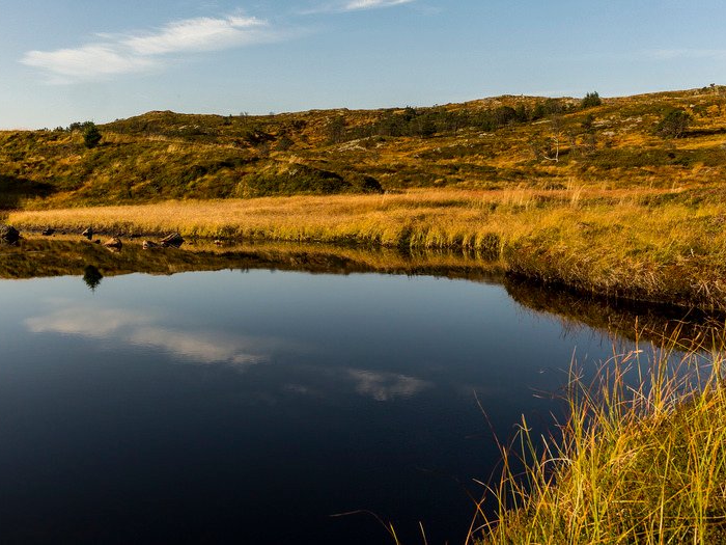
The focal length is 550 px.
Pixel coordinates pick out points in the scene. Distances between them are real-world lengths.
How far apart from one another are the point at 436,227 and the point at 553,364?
59.3 feet

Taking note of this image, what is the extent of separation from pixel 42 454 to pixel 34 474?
2.17 feet

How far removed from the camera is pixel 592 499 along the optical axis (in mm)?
4079

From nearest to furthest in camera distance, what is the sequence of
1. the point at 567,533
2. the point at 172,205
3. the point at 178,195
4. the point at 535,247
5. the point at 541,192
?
the point at 567,533 < the point at 535,247 < the point at 541,192 < the point at 172,205 < the point at 178,195

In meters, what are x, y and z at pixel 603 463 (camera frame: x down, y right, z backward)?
(1.72, 2.16, -4.99)

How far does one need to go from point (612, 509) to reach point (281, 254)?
23.7 metres

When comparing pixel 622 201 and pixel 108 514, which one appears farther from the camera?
pixel 622 201

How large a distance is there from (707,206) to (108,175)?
5972cm

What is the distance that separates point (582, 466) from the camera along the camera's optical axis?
15.7ft

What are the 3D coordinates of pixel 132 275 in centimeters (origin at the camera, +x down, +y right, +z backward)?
(12, -935, -2201)

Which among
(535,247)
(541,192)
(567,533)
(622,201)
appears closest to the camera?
(567,533)

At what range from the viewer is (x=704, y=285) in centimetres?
1366

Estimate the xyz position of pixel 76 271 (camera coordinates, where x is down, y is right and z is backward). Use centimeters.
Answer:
(-5, -1220, -2306)

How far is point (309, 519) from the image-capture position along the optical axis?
20.3ft

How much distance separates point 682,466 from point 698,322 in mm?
9695

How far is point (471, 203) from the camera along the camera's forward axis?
35.0 meters

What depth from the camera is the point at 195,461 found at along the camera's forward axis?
7.46 metres

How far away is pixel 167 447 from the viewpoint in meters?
7.86

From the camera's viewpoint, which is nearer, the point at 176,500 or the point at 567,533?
the point at 567,533

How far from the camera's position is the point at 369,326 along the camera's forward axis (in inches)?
564

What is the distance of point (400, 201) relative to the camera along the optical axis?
122 ft

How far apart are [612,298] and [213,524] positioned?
13.1 m
